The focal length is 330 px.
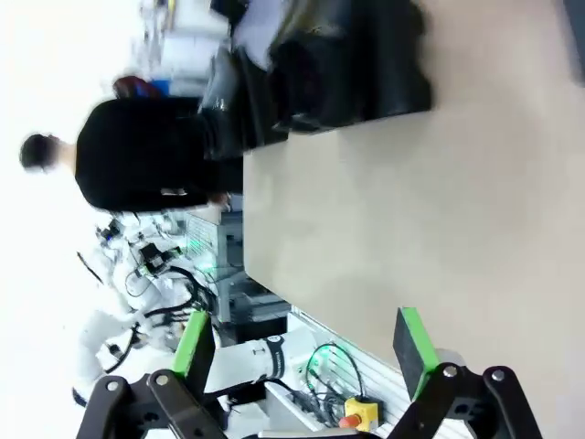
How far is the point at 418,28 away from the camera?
0.37 m

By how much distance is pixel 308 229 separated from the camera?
2.266 feet

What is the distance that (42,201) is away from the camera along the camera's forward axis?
305.0cm

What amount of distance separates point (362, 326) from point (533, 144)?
1.296ft

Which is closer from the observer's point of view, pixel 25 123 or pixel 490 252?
pixel 490 252

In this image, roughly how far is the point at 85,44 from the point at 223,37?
6.079 ft

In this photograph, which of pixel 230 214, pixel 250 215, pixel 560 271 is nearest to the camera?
pixel 560 271

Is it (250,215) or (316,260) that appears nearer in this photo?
(316,260)

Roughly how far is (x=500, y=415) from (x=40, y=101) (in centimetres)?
460.4

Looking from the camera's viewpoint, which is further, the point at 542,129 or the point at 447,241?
the point at 447,241

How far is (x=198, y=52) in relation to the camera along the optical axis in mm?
3319

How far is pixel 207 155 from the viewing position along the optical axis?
31.21 inches

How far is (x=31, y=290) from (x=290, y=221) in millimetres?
3924

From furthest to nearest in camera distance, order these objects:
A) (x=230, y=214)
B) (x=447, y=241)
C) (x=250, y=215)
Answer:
(x=230, y=214) → (x=250, y=215) → (x=447, y=241)

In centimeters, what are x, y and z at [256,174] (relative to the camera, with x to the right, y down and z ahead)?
(-10.3, -14.6, 92.0)

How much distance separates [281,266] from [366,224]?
32.9 centimetres

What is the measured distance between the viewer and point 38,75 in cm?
291.8

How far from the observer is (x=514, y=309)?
0.30m

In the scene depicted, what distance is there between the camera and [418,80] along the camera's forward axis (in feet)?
1.22

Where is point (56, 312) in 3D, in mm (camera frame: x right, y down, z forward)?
(-2889, 1050, 3222)

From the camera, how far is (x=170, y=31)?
308.8 centimetres

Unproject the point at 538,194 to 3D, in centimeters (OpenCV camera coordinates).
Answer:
(25.4, -3.3, 27.6)

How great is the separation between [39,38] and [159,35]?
1.68 m
